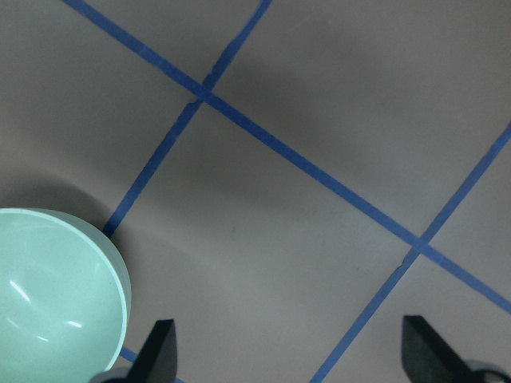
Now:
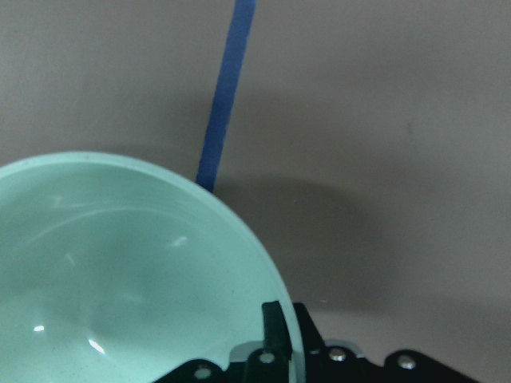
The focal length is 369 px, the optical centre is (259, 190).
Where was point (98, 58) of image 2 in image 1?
[73, 117]
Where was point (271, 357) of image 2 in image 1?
moved
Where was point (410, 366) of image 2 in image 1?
on the gripper
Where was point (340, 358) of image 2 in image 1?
on the gripper
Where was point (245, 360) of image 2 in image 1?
on the gripper
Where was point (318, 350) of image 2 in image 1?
on the gripper
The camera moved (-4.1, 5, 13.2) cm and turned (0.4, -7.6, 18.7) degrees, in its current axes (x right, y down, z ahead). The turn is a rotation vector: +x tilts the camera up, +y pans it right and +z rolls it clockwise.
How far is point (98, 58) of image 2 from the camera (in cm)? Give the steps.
Same point in image 1: (73, 117)
Lens distortion: small
With the camera's turn undone = (73, 117) rotated by (-0.4, 7.6, -18.7) degrees = (118, 176)
Disparity in y = 176 − 58 = 118 px
Pixels from centre = 176 − 190 = -14 px
Depth = (focal length × move down − pixels from centre × move ahead) ÷ disparity = (369 × 5 − (-14) × 13.2) ÷ 118 = (1845 − (-184.8)) ÷ 118 = 2029.8 ÷ 118 = 17.2 cm
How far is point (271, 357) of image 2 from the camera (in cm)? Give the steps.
Same point in image 1: it moved, so can't triangulate
Estimated depth ≈ 11.1 cm
